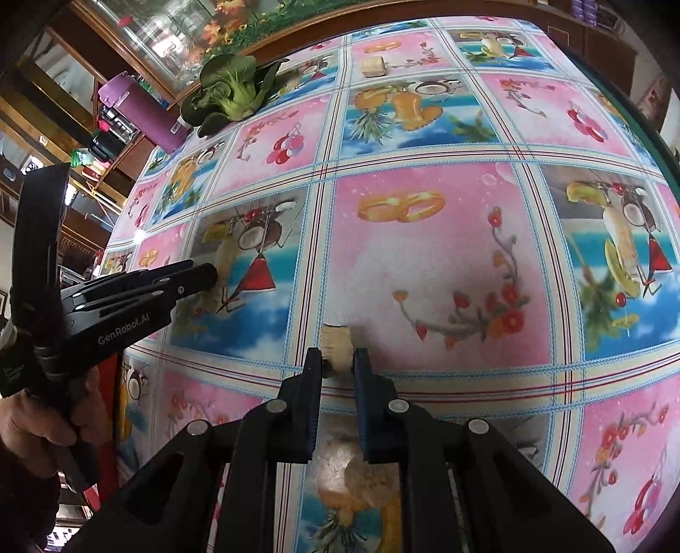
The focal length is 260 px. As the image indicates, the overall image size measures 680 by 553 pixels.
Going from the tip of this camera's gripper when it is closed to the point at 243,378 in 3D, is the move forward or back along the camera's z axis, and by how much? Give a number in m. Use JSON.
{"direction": "forward", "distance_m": 0.021}

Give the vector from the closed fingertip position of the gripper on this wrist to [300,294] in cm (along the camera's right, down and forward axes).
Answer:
(-2.3, -3.2, 2.7)

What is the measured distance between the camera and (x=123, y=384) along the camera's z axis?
204 millimetres

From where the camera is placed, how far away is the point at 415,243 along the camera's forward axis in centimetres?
14.0

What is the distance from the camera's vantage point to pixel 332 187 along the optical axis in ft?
0.579

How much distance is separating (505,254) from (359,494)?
146 millimetres

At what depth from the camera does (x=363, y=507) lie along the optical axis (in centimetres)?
9.8

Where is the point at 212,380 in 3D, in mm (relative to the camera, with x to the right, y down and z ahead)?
(-87, 65, 159)

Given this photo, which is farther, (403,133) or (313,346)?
(403,133)

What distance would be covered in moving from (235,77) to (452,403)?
1.317ft

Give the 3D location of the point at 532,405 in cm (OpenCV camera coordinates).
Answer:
(9.2, 5.5, 8.8)

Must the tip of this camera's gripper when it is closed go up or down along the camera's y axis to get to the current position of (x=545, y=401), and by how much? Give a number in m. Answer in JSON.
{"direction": "down", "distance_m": 0.018}

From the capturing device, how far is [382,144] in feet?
0.575

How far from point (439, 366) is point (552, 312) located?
66mm

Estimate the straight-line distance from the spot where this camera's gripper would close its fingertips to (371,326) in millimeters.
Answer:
24

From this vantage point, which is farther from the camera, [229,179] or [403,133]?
[229,179]

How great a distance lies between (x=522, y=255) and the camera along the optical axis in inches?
4.48

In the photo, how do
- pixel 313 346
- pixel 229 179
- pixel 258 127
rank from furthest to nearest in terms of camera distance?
pixel 258 127
pixel 229 179
pixel 313 346

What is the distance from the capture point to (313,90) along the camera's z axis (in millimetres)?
255

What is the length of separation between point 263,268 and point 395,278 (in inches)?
3.57

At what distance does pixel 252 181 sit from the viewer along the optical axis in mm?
218

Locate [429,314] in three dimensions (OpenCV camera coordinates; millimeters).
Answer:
(46, 13, 125)

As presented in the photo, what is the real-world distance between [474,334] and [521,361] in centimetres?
2.9

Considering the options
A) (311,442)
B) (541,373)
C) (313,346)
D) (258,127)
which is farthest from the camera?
(258,127)

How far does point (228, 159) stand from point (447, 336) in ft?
0.941

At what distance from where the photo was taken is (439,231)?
0.448 feet

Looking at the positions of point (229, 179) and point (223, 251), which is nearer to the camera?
point (223, 251)
